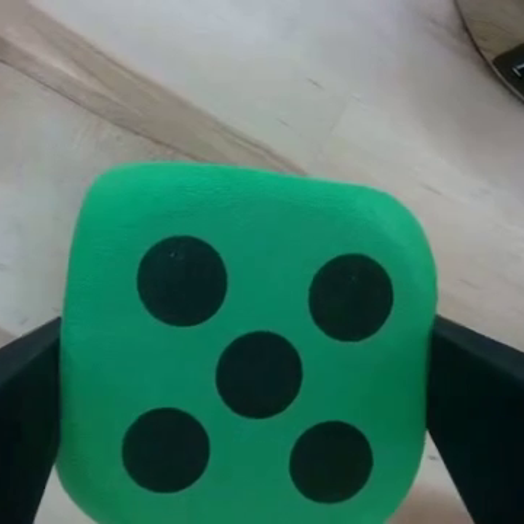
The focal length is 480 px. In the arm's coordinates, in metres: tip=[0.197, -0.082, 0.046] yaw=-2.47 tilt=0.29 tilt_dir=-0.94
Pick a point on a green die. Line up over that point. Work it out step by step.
Green die: pixel (251, 366)
Spot straight below the gripper: (251, 340)
Offset right in the image: about -0.002 m
Offset up in the image: about -0.001 m
Image right, in the arm's axes = (cos(yaw), sin(yaw)) = (cos(-2.47), sin(-2.47)) = (-0.783, -0.622)
Image up, in the arm's axes = (-sin(yaw), cos(yaw)) = (0.622, -0.783)
Move = offset right * image right + offset up * image up = -0.002 * (-0.783, -0.622) + (-0.001) * (0.622, -0.783) = (0.001, 0.002) m
New position = tip + move = (0.197, -0.082) + (0.001, 0.002) = (0.198, -0.080) m
Length of the move = sqrt(0.001^2 + 0.002^2) = 0.002 m
Lined up before the move (within 0.02 m)? 0.002 < 0.02, so yes
